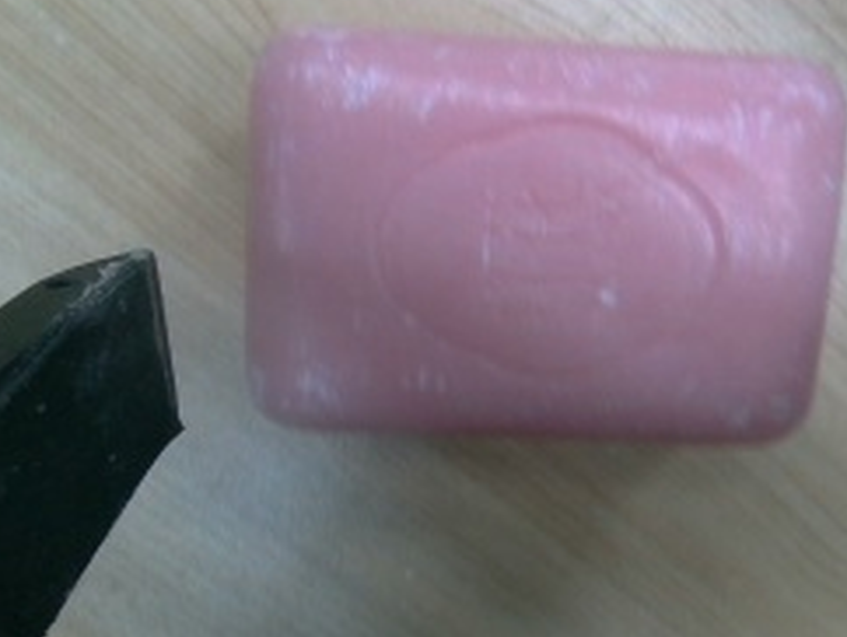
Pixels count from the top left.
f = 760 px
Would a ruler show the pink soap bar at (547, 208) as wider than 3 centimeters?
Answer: Yes.
